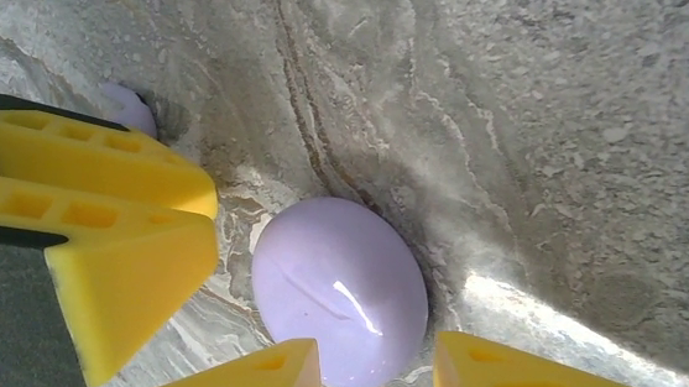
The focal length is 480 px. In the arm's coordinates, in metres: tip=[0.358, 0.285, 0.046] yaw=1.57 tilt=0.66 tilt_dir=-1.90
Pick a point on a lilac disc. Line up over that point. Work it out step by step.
Lilac disc: at (340, 291)
Going straight down, the gripper lands at: (416, 322)
Error right in the picture ~ -0.015 m
Error up in the picture ~ 0.006 m
Picture right, in the arm's axes = (cos(yaw), sin(yaw)) = (cos(1.57), sin(1.57)) = (0.001, 1.000)
Picture up, in the arm's axes = (-sin(yaw), cos(yaw)) = (-1.000, 0.001)
Move = error right * picture right + error up * picture up = -0.015 * (0.001, 1.000) + 0.006 * (-1.000, 0.001) = (-0.006, -0.015) m
New position = tip + move = (0.358, 0.285) + (-0.006, -0.015) = (0.352, 0.270) m
Distance to move = sqrt((-0.006)**2 + (-0.015)**2) = 0.016 m
Lined up before moving (within 0.02 m)? 0.016 < 0.02, so yes
